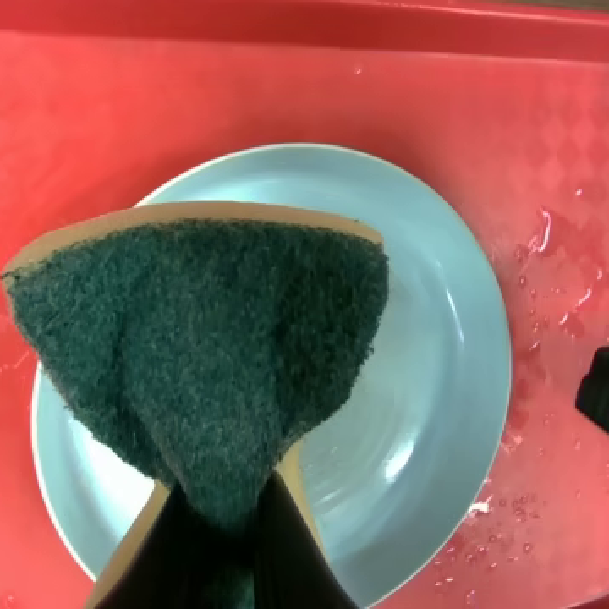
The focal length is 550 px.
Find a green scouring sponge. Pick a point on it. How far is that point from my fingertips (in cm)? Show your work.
Where the fingertips would meet: pixel (227, 500), depth ≈ 9.5 cm
Green scouring sponge: pixel (195, 305), depth ≈ 7.5 cm
Forward = object depth - fingertip depth = 7.5 - 9.5 = -2.0 cm
Right of the fingertips ≈ -0.4 cm
Down from the fingertips ≈ -3.4 cm
Straight-line distance = sqrt(forward^2 + right^2 + down^2) = sqrt((-2.0)^2 + (-0.4)^2 + (-3.4)^2) = 4.0 cm
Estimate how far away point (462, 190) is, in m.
0.228
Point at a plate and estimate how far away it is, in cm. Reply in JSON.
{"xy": [398, 455], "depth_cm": 23.6}
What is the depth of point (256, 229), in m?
0.076
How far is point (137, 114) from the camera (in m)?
0.187
